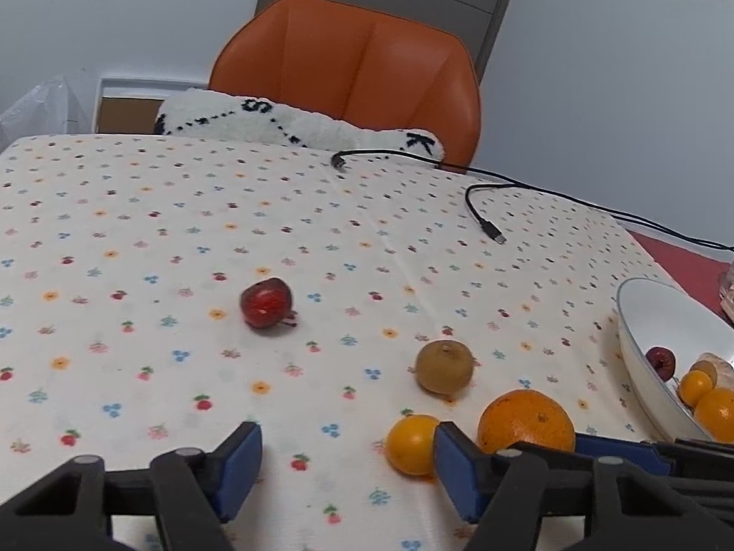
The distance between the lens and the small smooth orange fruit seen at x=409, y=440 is 17.3 centimeters.
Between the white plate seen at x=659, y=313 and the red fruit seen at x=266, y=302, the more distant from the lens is the white plate.
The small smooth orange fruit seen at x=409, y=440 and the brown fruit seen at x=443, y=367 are 4.8 centimeters apart.
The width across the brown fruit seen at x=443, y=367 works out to 2.7 centimeters.
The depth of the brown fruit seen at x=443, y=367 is 20.9 centimeters.
